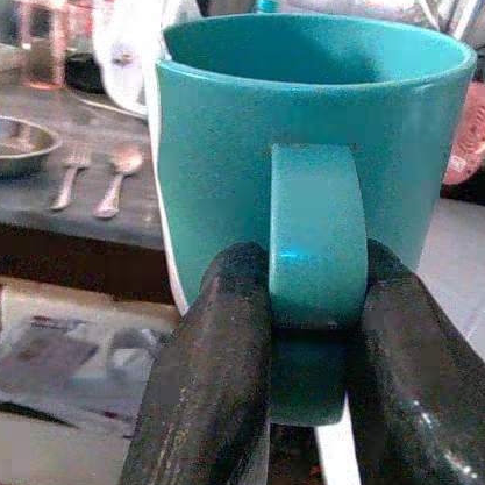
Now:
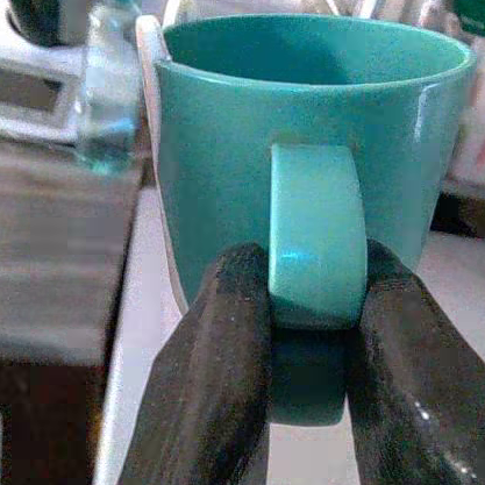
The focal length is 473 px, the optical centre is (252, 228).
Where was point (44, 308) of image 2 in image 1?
hidden
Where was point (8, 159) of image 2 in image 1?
hidden
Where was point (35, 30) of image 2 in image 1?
hidden
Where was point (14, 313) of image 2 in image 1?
hidden
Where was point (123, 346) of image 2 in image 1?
hidden
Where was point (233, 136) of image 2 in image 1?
moved
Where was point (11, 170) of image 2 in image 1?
hidden
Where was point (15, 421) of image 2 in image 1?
hidden
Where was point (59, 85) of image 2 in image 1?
hidden
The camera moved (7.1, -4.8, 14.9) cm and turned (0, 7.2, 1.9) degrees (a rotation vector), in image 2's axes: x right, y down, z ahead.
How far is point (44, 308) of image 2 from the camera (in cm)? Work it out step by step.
Same point in image 1: hidden, so can't triangulate
Estimated depth ≈ 32.0 cm
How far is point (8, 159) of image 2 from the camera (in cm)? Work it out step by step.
Same point in image 1: hidden, so can't triangulate
Estimated depth ≈ 56.3 cm
